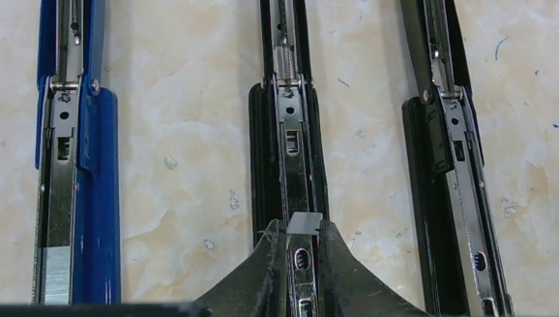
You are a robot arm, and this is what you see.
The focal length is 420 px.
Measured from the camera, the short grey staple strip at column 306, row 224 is sixteen centimetres away.
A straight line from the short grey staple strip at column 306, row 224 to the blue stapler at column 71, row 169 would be eleven centimetres long.
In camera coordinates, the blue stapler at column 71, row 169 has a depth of nineteen centimetres.
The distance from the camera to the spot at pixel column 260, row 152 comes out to twenty-one centimetres.
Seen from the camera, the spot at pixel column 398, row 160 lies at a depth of twenty-three centimetres.
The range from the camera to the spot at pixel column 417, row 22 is twenty-three centimetres.
